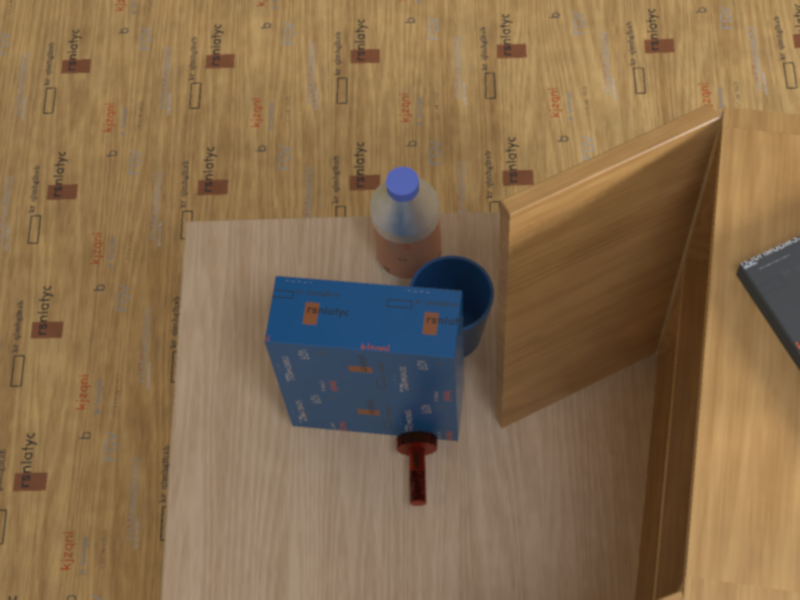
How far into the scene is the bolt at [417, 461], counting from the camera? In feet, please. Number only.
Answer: 4.3
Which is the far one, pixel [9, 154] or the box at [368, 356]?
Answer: pixel [9, 154]
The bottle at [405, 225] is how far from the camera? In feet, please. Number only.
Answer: 4.4
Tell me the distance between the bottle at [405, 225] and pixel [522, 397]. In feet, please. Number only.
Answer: 0.6
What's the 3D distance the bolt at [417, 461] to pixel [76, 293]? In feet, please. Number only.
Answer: 3.5
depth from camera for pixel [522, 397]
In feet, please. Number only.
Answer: 4.3
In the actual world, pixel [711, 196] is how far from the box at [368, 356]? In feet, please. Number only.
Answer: 1.0
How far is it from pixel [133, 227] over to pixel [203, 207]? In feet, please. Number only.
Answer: 0.4
